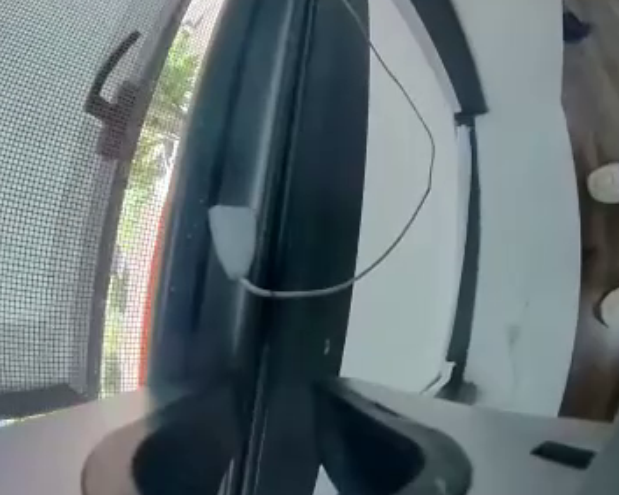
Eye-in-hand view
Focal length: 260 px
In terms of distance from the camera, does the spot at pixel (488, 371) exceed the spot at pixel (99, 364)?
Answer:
yep
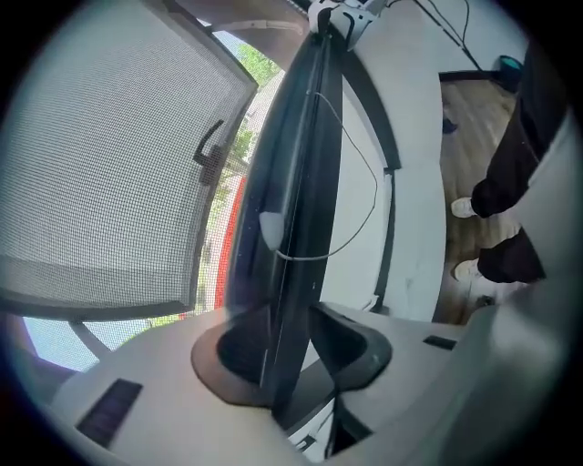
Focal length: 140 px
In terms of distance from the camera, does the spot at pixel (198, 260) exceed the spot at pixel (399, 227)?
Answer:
nope
